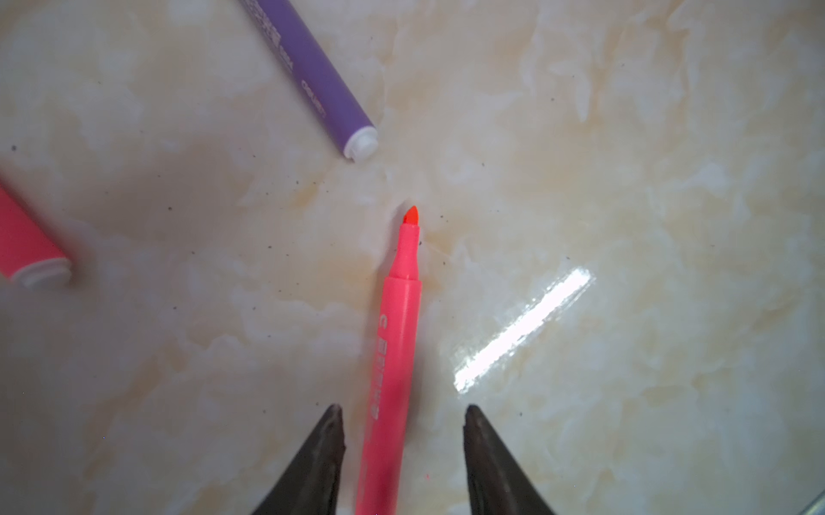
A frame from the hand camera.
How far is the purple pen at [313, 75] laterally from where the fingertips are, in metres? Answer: left 0.031 metres
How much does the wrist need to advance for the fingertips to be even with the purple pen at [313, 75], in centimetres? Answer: 6.4 centimetres
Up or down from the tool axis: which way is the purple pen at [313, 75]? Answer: up
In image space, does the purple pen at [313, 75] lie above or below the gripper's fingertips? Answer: above
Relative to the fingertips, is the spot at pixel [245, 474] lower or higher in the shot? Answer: lower
